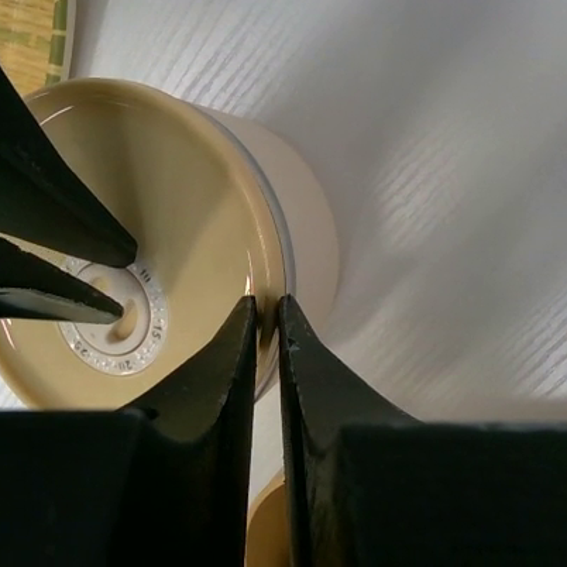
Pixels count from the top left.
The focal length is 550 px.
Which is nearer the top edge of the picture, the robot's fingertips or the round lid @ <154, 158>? The round lid @ <154, 158> is nearer the top of the picture than the robot's fingertips.
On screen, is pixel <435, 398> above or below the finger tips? Pixel <435, 398> appears below the finger tips in the photo.
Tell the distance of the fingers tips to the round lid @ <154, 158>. About 5.1 centimeters from the round lid @ <154, 158>.
